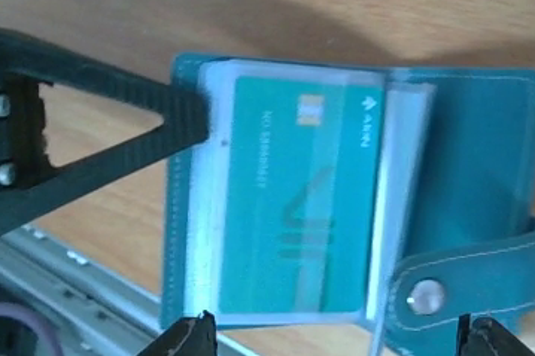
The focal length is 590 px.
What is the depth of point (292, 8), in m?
0.248
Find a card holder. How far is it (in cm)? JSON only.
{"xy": [477, 245], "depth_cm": 16.0}
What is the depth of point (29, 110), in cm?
19.1
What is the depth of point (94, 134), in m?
0.309
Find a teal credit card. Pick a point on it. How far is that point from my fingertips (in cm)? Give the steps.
Where the fingertips would meet: pixel (336, 347), depth: about 9.5 cm
Teal credit card: pixel (301, 143), depth: about 20.8 cm
Ahead = object depth - fingertip depth = 20.8 - 9.5 = 11.3 cm
Right of the fingertips: about -1.2 cm
Down from the fingertips: about -3.3 cm
Distance = sqrt(ahead^2 + right^2 + down^2) = sqrt(11.3^2 + (-1.2)^2 + (-3.3)^2) = 11.8 cm
